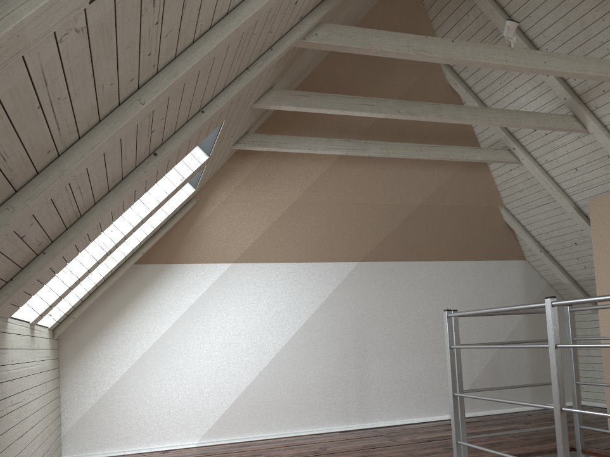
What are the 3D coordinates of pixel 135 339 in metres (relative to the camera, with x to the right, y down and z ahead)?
(-1.17, 0.76, 3.78)

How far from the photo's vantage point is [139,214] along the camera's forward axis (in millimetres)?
2862

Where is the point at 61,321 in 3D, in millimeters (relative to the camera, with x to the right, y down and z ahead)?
(-1505, 577, 3406)

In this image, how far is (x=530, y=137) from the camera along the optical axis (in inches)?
152

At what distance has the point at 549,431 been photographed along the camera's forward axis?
11.7 ft

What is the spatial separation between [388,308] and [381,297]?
0.36 feet

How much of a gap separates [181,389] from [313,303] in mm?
1161

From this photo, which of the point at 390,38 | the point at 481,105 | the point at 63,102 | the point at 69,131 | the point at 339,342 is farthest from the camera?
the point at 339,342

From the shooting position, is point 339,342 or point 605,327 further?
point 339,342

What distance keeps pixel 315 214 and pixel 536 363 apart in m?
2.38

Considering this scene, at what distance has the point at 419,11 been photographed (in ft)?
12.2

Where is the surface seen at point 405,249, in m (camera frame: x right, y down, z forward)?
(0.80, 0.17, 4.47)

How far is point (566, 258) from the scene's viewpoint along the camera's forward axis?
4.50 metres

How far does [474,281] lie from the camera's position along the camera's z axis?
4.69 m

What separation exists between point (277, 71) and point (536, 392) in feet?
11.8

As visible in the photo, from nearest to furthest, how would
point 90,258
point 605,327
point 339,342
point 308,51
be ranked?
point 90,258 → point 308,51 → point 605,327 → point 339,342

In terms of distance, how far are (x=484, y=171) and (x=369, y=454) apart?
2.35 m

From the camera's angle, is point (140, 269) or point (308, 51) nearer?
point (308, 51)

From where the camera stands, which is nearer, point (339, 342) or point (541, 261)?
point (339, 342)

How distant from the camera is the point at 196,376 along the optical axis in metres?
3.84

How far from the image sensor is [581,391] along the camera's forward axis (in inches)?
188

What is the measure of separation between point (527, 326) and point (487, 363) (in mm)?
523

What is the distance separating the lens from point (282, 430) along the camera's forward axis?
12.9 ft
